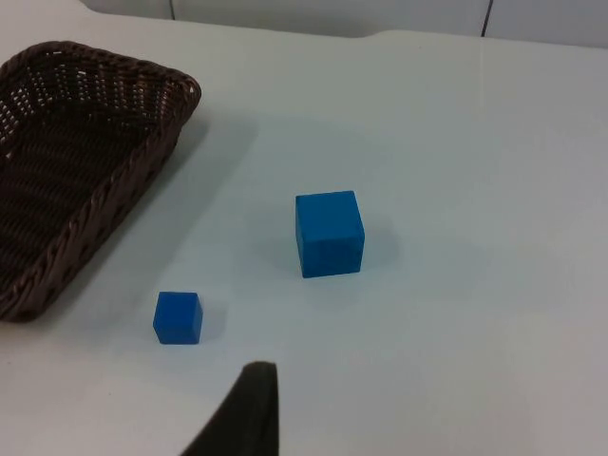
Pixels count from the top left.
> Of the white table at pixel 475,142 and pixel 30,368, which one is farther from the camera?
the white table at pixel 475,142
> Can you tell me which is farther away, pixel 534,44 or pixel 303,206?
pixel 534,44
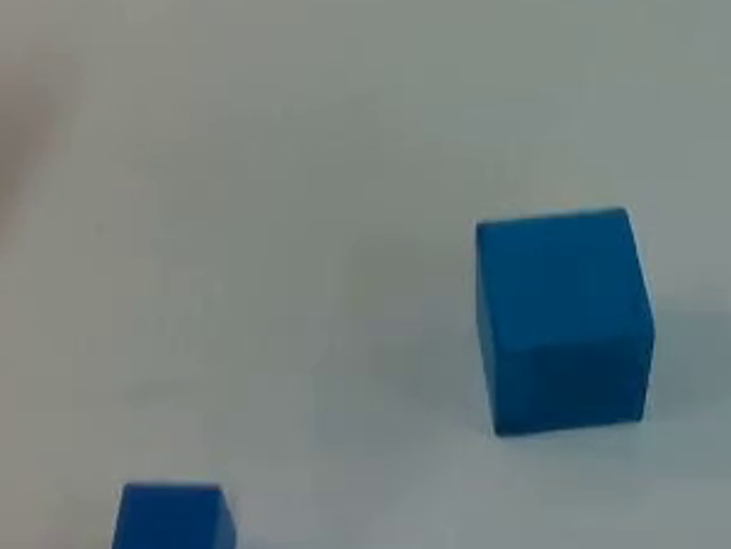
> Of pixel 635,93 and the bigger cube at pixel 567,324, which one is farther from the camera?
pixel 635,93
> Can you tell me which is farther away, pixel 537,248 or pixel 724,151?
pixel 724,151
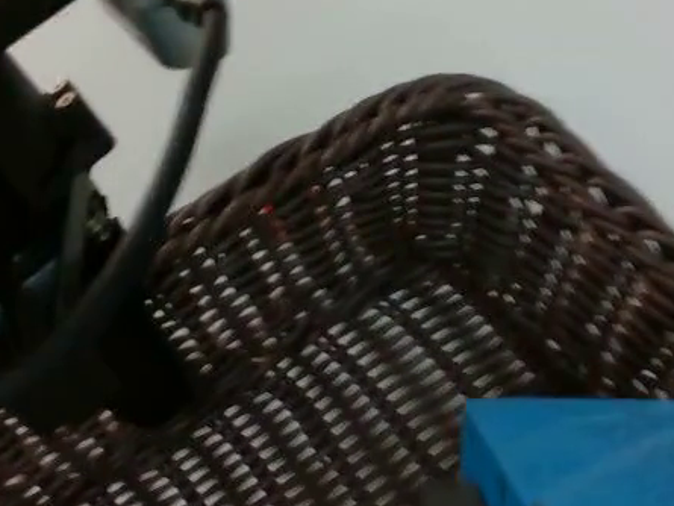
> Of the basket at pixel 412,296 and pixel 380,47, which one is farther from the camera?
pixel 380,47
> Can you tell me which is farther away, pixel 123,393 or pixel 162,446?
pixel 162,446
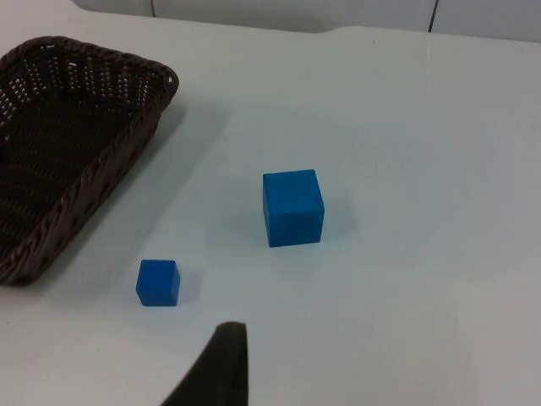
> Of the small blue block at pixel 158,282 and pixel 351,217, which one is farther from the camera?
pixel 351,217
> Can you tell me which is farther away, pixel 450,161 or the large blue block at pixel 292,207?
pixel 450,161
